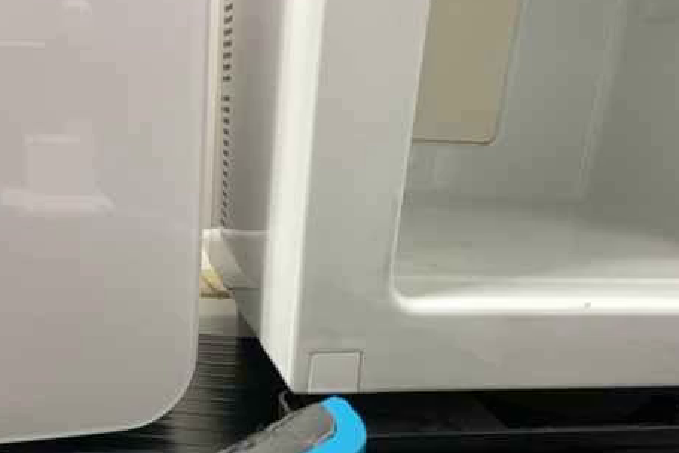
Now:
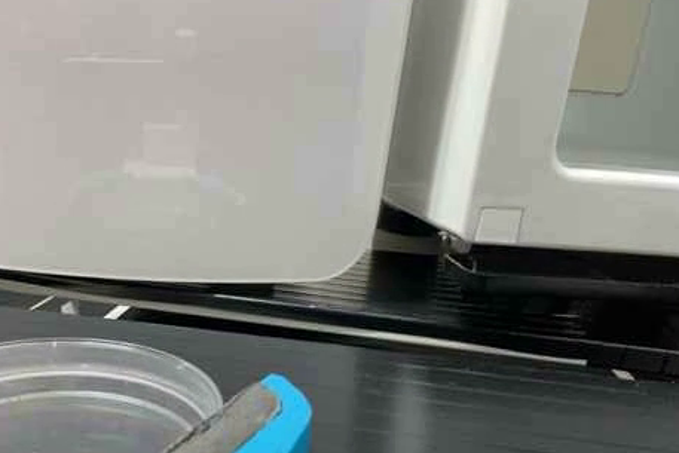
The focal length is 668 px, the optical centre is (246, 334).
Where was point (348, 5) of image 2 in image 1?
[120, 115]
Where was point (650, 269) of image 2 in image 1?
[512, 403]
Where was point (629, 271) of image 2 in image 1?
[489, 408]
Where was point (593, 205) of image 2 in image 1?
[440, 341]
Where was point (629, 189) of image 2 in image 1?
[479, 320]
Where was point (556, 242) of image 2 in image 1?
[403, 385]
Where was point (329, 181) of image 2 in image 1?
[128, 322]
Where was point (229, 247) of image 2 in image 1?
[13, 405]
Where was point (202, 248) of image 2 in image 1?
out of view
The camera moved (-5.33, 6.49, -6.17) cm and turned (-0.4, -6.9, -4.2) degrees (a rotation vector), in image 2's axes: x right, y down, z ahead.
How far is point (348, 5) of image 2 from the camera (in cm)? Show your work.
Match in image 1: (120, 115)
Lens distortion: small
Without the rotation = (120, 115) rotated by (0.4, 6.9, 4.2) degrees = (218, 107)
Parallax in x = 218 - 348 = -130 px
Pixels from centre = 218 - 246 = -28 px
Depth = (focal length * move right - pixels from centre * move ahead) / parallax = (668 * (-5.33) - (-28) * (-6.17)) / (-130) = (-3560.44 - 172.76) / (-130) = -3733.2 / (-130) = 28.7 cm
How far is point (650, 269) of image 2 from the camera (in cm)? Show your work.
Match in image 1: (512, 403)
Lens distortion: small
Without the rotation = (512, 403) rotated by (0.4, 6.9, 4.2) degrees = (604, 426)
Parallax in y = 426 - 269 = 157 px
Pixels from centre = 426 - 334 = 92 px
Depth = (focal length * move down - pixels from centre * move ahead) / parallax = (668 * 6.49 - 92 * (-6.17)) / 157 = (4335.32 - (-567.64)) / 157 = 4902.96 / 157 = 31.2 cm
